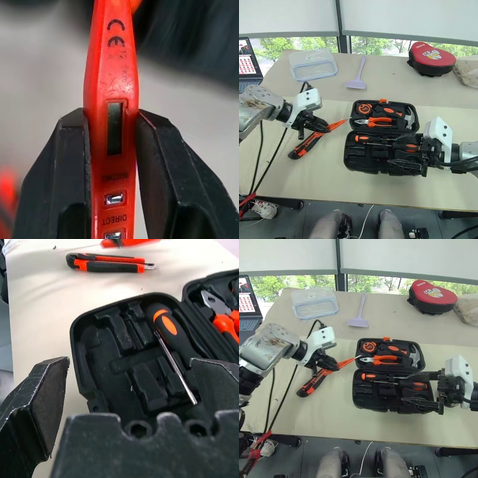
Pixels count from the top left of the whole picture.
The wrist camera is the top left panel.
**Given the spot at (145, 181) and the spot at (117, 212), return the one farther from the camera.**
the spot at (117, 212)

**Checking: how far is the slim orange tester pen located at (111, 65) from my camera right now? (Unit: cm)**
9.0 cm

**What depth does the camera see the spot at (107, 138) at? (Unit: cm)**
9.2 cm

